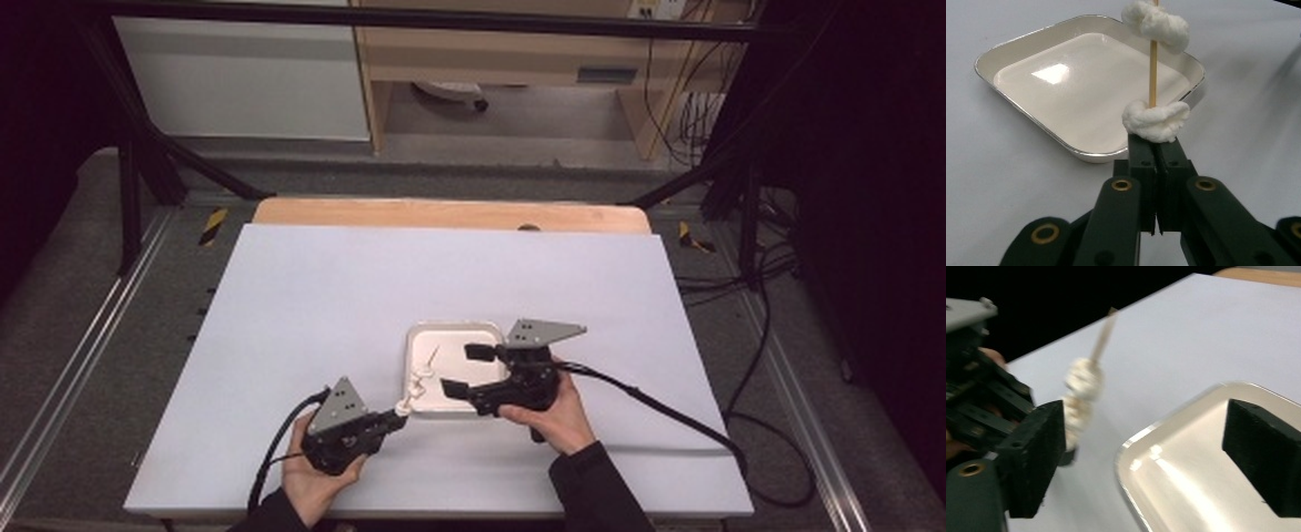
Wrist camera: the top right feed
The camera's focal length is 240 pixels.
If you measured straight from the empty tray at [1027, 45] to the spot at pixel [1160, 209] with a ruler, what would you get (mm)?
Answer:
Roughly 203 mm.
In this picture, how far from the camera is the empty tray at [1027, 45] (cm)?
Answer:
Roughly 22.1 cm.
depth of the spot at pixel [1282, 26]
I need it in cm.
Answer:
Roughly 34.5 cm.
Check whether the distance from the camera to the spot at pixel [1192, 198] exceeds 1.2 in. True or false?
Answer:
True.
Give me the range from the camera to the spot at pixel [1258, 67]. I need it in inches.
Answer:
Roughly 10.3 in.
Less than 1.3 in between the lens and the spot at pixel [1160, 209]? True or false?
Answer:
False.
